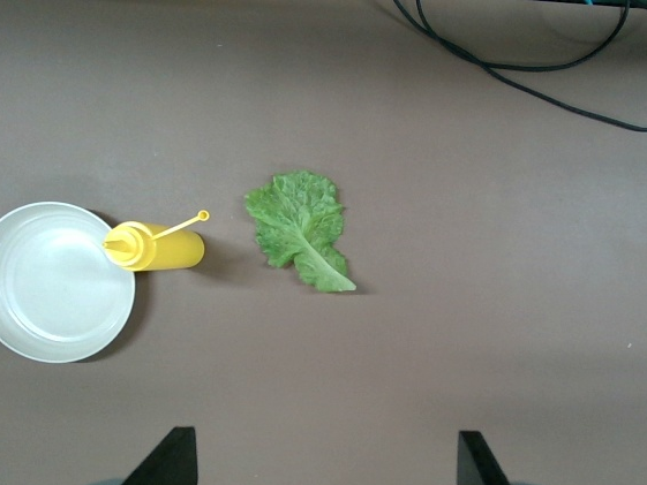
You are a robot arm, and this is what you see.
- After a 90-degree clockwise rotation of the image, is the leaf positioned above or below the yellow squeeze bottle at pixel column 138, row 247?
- Below
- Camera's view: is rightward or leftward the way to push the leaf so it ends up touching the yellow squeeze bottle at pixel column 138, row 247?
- Leftward
